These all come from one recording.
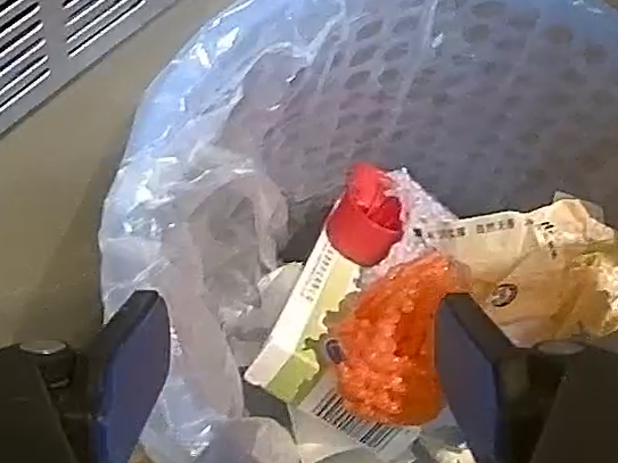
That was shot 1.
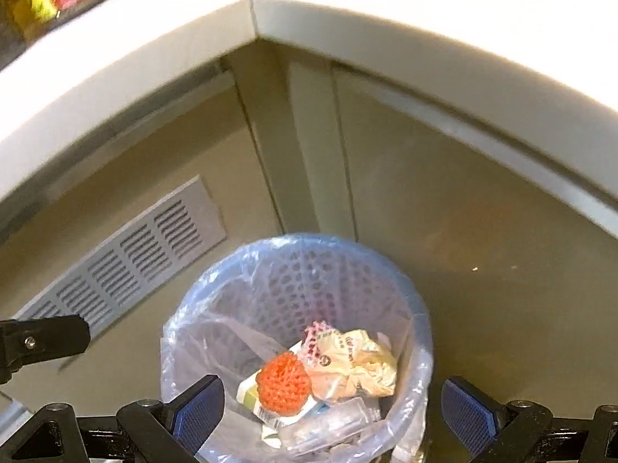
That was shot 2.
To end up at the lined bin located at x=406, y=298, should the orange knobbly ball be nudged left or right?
Right.

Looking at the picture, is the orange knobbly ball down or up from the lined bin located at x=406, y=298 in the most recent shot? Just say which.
Down.

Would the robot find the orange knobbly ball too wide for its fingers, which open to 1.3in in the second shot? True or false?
True.

